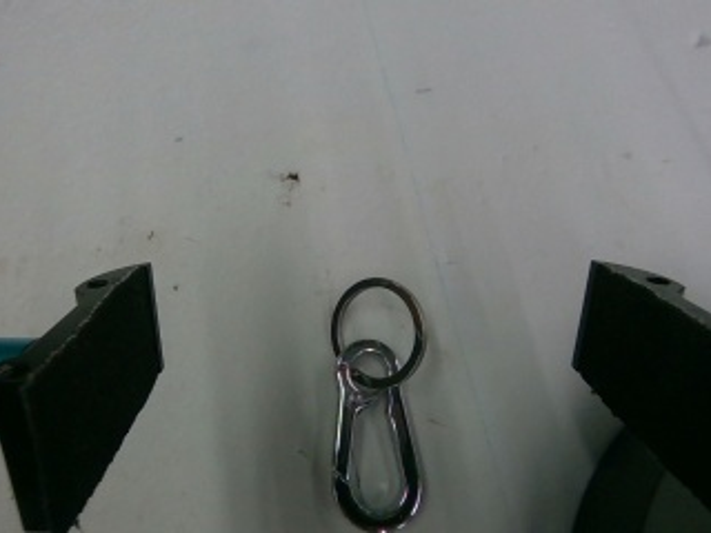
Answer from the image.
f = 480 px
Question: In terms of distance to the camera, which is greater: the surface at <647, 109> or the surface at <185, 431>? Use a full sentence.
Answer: For the surface at <647, 109> versus the surface at <185, 431>, the deeper object is the surface at <647, 109>.

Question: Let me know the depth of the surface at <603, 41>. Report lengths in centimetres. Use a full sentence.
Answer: The surface at <603, 41> appears at a camera distance of 18.6 centimeters.

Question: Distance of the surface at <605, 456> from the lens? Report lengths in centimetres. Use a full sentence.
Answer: In this image, the depth of the surface at <605, 456> is roughly 13.4 centimeters.

